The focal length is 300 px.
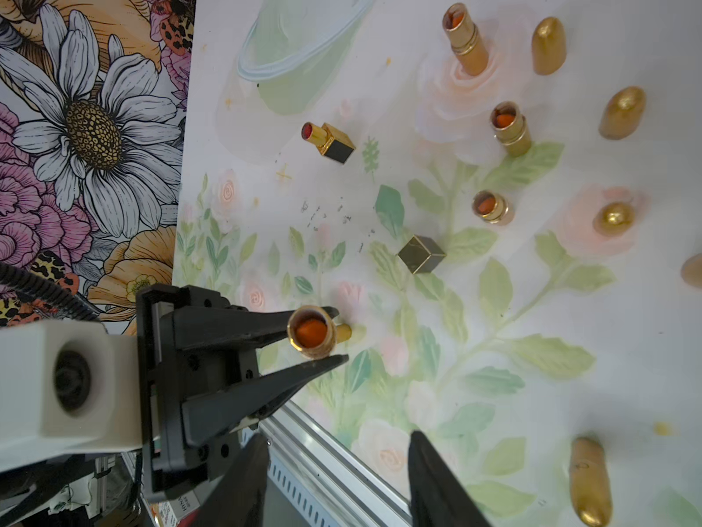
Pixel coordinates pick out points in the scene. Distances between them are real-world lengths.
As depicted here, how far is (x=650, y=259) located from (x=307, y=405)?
353 mm

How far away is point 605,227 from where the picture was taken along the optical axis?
18.8 cm

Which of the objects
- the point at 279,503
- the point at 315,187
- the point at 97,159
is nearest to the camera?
the point at 315,187

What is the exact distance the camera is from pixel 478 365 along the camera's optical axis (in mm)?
257

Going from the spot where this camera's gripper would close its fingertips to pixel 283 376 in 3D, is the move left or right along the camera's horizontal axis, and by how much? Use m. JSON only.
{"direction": "left", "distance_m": 0.032}

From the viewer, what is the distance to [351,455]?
337 mm

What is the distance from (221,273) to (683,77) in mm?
537

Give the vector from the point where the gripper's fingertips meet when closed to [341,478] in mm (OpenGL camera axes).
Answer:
(-8, -187, -252)

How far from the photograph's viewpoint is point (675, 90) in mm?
195

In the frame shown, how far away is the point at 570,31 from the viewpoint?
224 millimetres

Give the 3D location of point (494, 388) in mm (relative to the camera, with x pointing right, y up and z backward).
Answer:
(120, -98, -250)

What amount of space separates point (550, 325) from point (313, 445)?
0.987 feet

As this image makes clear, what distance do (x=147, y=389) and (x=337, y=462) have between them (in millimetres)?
277

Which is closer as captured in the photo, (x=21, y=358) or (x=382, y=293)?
(x=21, y=358)

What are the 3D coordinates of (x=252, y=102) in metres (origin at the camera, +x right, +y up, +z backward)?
(-0.149, 0.222, -0.440)

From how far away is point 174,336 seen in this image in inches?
5.78

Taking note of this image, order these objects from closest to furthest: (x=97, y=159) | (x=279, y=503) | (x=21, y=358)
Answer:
(x=21, y=358) < (x=279, y=503) < (x=97, y=159)

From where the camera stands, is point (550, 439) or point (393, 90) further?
point (393, 90)

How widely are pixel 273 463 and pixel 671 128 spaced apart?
0.519 metres

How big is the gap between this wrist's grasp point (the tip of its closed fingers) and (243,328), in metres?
0.081

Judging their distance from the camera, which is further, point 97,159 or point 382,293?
point 97,159

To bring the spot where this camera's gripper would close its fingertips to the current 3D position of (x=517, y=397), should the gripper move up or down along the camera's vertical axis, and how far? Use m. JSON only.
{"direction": "down", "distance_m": 0.047}

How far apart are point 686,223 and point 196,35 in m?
0.696

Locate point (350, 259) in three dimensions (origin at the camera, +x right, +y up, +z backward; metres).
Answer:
(-0.001, 0.003, -0.335)

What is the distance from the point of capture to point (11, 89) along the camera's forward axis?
1.413 feet

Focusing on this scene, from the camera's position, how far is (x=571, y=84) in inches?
8.79

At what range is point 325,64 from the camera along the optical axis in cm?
35.8
